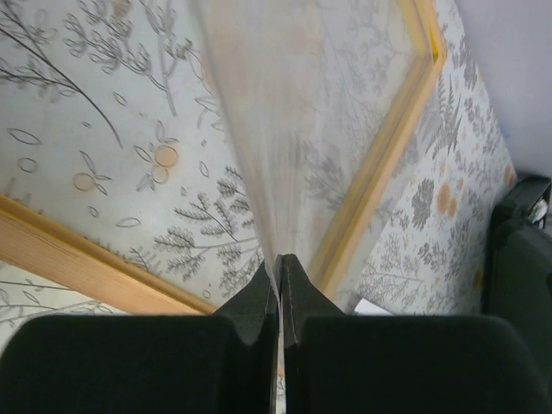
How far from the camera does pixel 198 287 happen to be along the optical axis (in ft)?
0.732

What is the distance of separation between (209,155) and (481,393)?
0.647 ft

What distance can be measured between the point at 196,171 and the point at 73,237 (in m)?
0.070

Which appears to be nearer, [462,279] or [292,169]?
[292,169]

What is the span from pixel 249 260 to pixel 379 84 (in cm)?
19.3

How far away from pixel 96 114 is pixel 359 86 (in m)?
0.208

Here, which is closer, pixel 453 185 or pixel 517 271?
pixel 453 185

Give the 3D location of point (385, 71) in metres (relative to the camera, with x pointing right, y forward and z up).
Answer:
(0.098, 0.326, 0.121)

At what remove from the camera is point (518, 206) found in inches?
24.29

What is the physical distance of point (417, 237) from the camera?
17.00 inches

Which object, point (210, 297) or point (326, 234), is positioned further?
point (326, 234)

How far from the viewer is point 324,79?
0.271m

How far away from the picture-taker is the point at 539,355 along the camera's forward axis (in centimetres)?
48.6

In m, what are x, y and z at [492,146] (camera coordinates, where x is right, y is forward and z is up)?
(0.346, 0.577, 0.097)

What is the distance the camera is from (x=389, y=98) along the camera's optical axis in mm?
337

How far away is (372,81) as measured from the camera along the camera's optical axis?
0.314 meters

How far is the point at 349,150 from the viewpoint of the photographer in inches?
12.12
